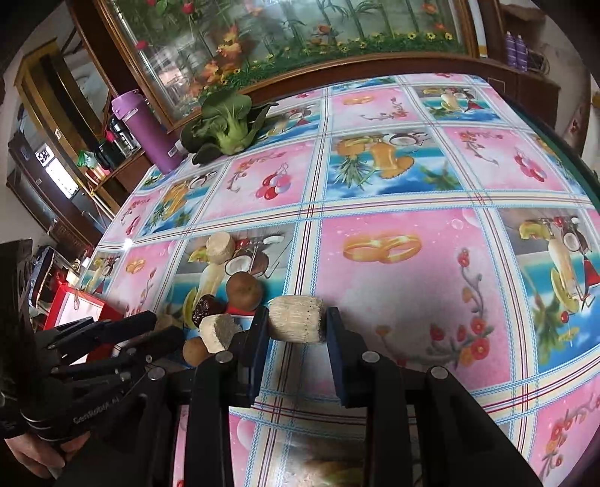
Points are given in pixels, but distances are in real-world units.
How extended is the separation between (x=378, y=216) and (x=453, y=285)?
0.246ft

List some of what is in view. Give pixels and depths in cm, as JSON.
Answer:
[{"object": "pale ridged chunk", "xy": [296, 318], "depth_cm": 10.7}]

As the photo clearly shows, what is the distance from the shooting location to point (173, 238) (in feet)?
0.805

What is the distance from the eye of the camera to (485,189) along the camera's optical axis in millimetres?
142

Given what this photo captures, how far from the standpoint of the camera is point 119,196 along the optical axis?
1.599m

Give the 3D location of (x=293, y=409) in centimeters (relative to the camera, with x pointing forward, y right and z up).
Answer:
(10.5, -0.2, -8.5)

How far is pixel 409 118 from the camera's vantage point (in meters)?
0.242

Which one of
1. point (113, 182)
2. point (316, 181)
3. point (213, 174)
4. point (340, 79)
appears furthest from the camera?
point (113, 182)

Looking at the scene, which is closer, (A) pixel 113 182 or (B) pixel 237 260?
(B) pixel 237 260

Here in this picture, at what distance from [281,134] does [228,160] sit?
0.293 feet

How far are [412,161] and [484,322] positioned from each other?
0.159 meters

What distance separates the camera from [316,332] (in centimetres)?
10.6

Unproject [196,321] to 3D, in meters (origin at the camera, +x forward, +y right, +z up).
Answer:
(0.146, -0.071, -0.048)

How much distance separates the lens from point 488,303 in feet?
0.324

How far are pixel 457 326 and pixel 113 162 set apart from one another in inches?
75.02

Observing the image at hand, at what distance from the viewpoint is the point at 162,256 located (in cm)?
23.3

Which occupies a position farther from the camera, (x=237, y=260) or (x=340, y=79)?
(x=340, y=79)

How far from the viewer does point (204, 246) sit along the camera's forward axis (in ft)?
0.700
